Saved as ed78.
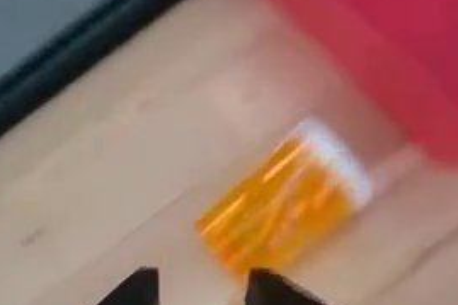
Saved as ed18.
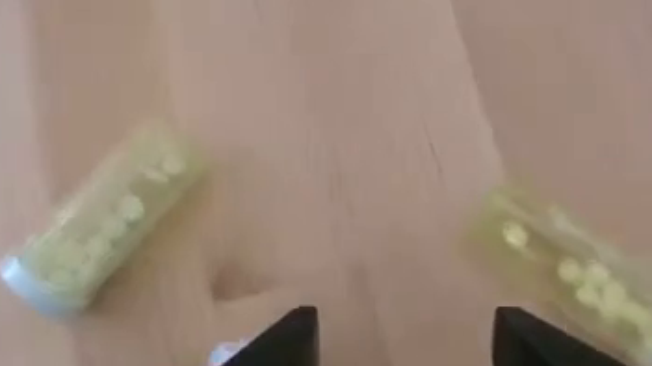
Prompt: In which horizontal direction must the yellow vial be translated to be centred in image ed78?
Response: Left

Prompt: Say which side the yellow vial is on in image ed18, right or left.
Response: Left

